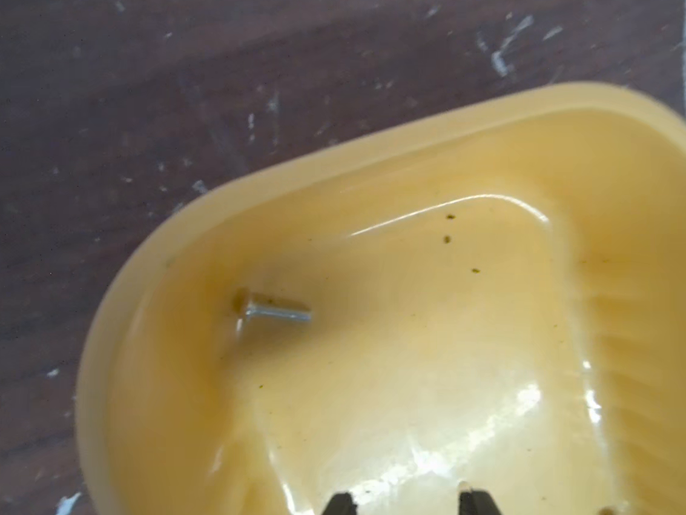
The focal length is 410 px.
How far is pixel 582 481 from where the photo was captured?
16.0 centimetres

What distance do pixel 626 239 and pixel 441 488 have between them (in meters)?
0.114

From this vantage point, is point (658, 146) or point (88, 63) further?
point (88, 63)

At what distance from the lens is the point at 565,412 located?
0.158 metres

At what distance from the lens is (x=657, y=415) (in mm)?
132

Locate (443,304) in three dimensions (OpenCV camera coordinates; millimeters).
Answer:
(40, 17, 154)

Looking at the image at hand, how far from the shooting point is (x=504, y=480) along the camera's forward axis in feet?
0.519

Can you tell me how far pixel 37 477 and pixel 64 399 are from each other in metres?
0.027

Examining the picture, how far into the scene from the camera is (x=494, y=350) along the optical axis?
156 mm

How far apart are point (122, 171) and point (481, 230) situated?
0.127 metres

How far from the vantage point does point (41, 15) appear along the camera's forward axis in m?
0.147

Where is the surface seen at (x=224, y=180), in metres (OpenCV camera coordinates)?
(-0.039, -0.024, 0.151)

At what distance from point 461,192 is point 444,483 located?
109 millimetres

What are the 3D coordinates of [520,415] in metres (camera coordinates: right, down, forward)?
(0.074, 0.062, 0.157)

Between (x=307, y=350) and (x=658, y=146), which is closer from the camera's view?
(x=658, y=146)

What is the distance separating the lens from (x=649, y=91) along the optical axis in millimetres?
157

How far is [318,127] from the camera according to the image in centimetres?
15.2

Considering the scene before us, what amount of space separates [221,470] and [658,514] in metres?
0.170

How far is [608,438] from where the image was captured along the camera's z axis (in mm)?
158

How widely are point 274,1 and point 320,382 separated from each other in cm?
12.6
